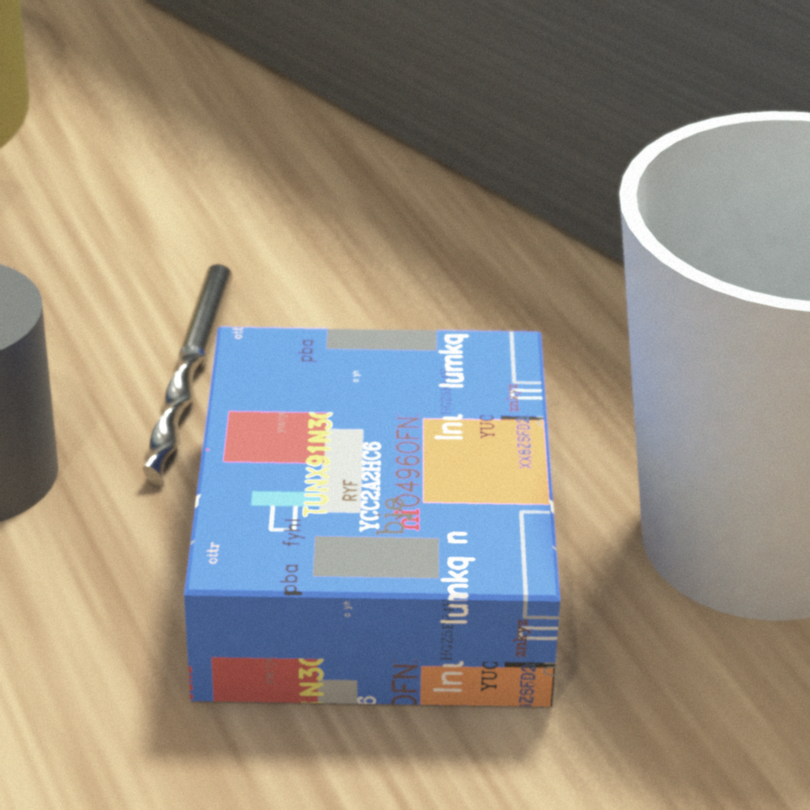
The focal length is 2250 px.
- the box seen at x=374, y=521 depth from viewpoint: 431 mm
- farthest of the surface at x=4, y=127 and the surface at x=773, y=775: the surface at x=4, y=127
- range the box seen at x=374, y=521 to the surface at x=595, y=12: 154 mm
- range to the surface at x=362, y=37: 592 mm
